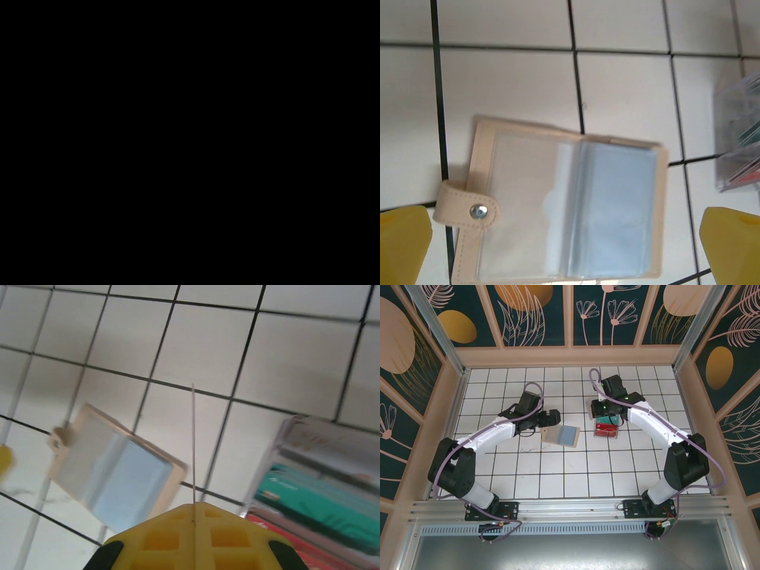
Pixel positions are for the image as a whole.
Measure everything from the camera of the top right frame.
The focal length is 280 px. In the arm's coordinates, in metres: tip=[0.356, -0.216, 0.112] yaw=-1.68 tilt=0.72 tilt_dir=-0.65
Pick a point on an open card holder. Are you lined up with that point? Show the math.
Open card holder: pixel (563, 208)
Spot straight below the gripper: (503, 190)
Error right in the image ≈ 0.042 m
Error up in the image ≈ -0.015 m
Image right, in the arm's axes = (cos(yaw), sin(yaw)) = (cos(-1.68), sin(-1.68)) = (-0.109, -0.994)
Image up, in the arm's axes = (-sin(yaw), cos(yaw)) = (0.994, -0.109)
Move = error right × image right + error up × image up = 0.042 × (-0.109, -0.994) + (-0.015) × (0.994, -0.109) = (-0.019, -0.040) m
Target = tip + move = (0.356, -0.216) + (-0.019, -0.040) = (0.337, -0.256) m
Distance to move = √((-0.019)² + (-0.040)²) = 0.044 m
Lined up (within 0.02 m)? 0.044 ≥ 0.02, so no
